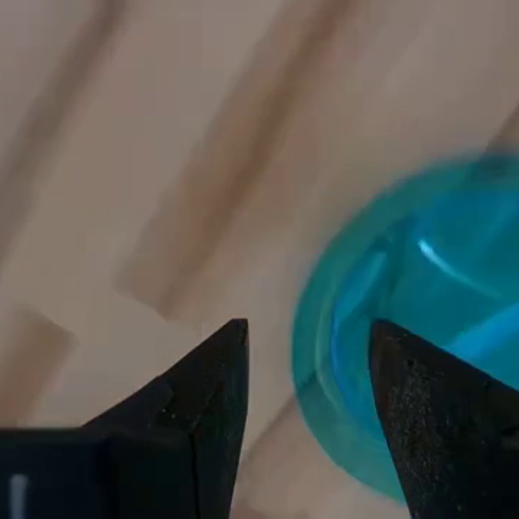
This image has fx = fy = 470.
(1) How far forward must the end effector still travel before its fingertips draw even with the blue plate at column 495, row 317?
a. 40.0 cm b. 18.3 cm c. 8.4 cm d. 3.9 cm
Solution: c
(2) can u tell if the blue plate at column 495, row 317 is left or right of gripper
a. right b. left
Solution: a
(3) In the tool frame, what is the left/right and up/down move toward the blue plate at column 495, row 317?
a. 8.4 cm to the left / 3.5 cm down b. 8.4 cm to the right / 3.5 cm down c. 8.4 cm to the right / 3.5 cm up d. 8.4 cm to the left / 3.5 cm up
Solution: b
